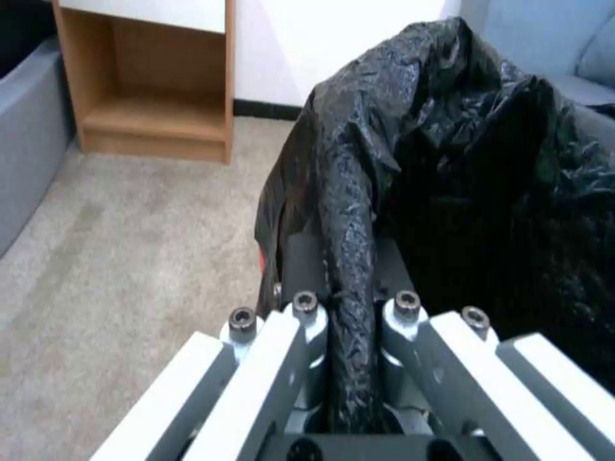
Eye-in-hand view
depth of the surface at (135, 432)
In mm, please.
Its depth is about 62 mm.
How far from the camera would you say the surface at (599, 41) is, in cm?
The depth is 105.3 cm.
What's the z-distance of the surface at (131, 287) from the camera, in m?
0.569 m.
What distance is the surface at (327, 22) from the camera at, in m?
Roughly 1.105 m from the viewpoint.
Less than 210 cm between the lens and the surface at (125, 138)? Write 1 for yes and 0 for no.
1
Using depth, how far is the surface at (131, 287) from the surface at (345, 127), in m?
Straight line: 0.572 m.
